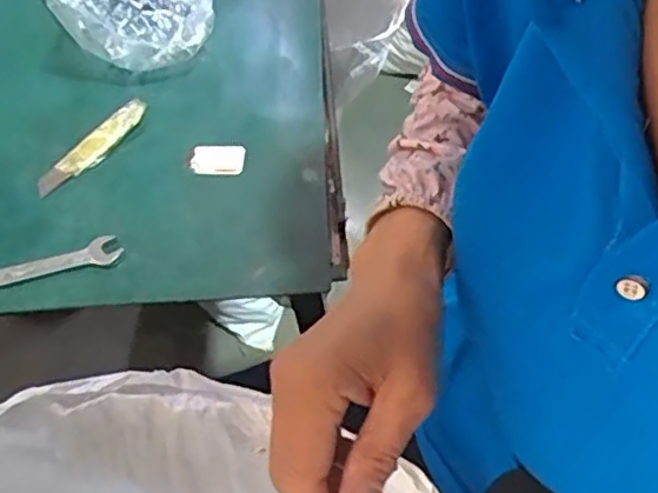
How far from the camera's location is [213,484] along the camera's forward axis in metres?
0.47

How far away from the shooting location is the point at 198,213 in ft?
1.89

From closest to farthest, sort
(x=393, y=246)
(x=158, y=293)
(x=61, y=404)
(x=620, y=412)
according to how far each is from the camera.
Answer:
(x=620, y=412), (x=393, y=246), (x=61, y=404), (x=158, y=293)

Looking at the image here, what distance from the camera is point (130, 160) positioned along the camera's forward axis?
61.2 cm

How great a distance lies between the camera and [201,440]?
0.46m

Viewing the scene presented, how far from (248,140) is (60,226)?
0.16 meters

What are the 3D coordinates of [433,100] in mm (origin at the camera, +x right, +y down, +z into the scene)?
(62, -86, 410)

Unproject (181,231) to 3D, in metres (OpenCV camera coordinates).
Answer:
(-0.113, -0.012, 0.566)

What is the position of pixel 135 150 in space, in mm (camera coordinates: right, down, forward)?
(-162, -82, 619)

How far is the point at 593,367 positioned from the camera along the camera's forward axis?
272 millimetres

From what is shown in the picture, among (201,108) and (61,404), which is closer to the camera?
(61,404)

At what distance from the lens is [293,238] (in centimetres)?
55.6

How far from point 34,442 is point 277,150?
28.6cm

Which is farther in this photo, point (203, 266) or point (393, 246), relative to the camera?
point (203, 266)

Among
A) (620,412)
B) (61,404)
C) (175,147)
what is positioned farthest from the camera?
(175,147)

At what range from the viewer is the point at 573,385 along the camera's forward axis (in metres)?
0.29

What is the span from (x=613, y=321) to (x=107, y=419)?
1.071 feet

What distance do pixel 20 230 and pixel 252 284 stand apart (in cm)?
18.6

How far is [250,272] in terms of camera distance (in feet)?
1.78

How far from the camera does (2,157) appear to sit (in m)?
0.62

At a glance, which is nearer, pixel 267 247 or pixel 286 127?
pixel 267 247

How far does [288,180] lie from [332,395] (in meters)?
0.32

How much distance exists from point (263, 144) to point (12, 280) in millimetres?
218
